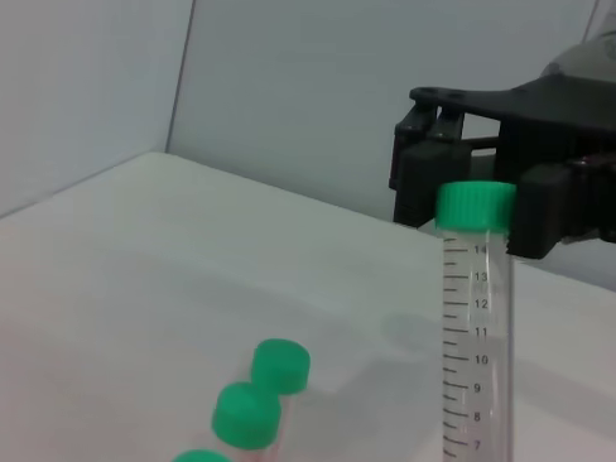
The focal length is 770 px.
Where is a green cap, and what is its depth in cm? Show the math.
Pixel: (246, 415)
Edge pixels: (216, 406), (277, 426)
Size in pixels = √((277 - 216)² + (426 - 406)²) = 64 px
Real size ≈ 2.0 cm
Depth = focal length × real size / size in pixels = 770 × 2.0 / 64 = 24.1 cm
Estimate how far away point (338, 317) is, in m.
0.571
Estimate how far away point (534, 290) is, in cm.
72.2
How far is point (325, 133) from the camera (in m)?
0.809
